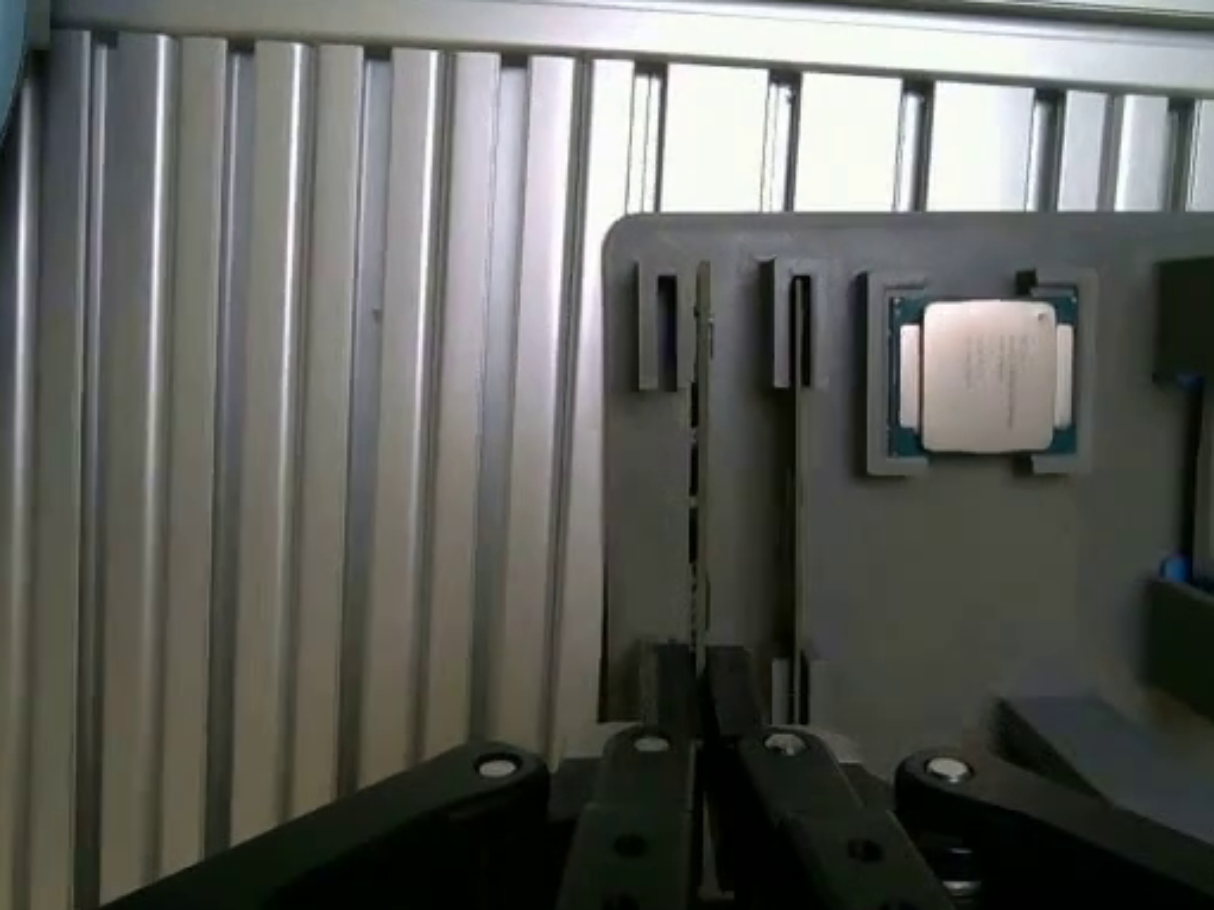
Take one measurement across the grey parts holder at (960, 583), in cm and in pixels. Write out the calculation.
Actual size ≈ 17.1 cm
Edges: (607, 489), (1186, 489)
Apparent size = 1186 - 607 = 579 px
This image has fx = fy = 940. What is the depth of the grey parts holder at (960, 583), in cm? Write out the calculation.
Distance = focal length × actual size / apparent size = 940 × 17.1 / 579 = 27.8 cm
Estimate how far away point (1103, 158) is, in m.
0.277
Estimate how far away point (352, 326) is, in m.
0.277
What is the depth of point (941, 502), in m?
0.273
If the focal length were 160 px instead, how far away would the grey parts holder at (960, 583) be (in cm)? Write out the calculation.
Distance = focal length × actual size / apparent size = 160 × 17.1 / 579 = 4.7 cm
